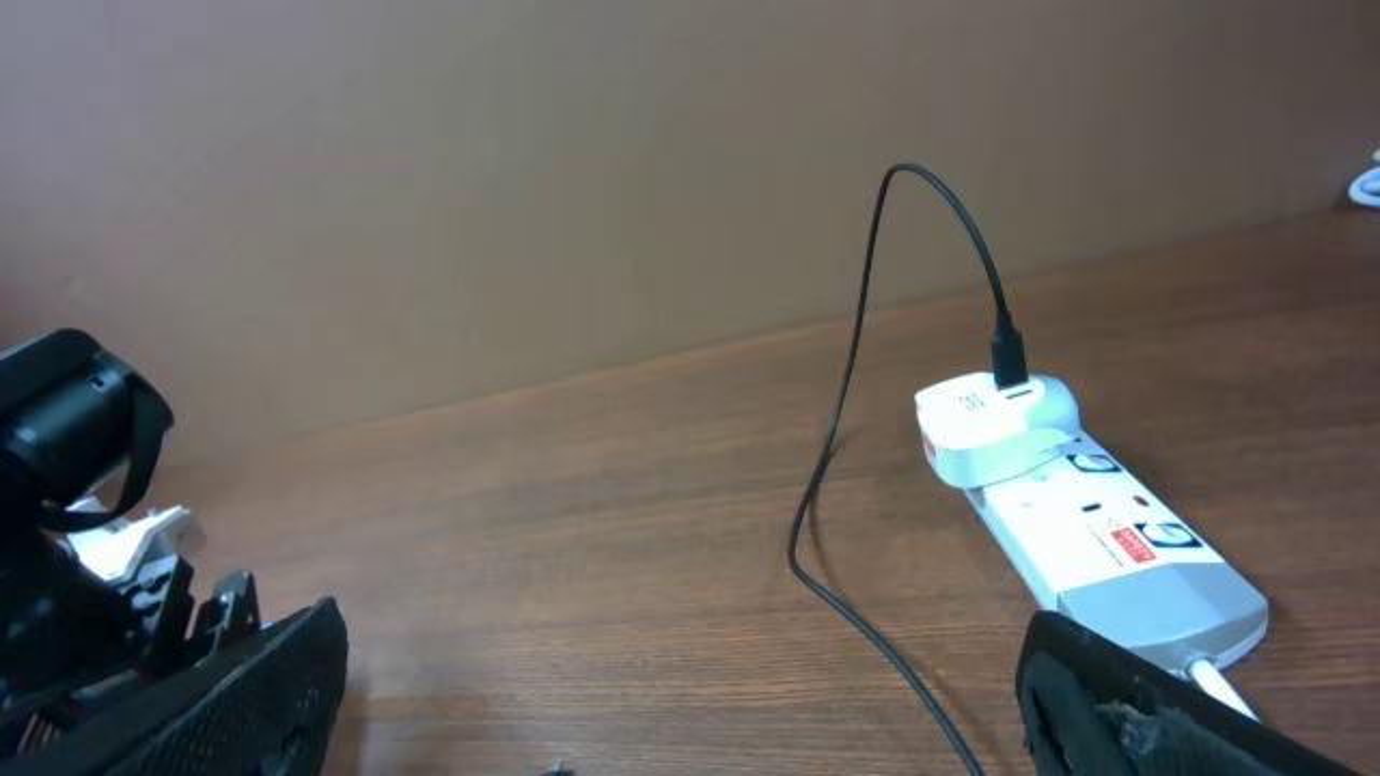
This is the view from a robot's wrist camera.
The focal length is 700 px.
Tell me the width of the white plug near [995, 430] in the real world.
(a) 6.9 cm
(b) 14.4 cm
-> a
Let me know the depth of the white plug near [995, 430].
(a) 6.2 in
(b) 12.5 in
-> b
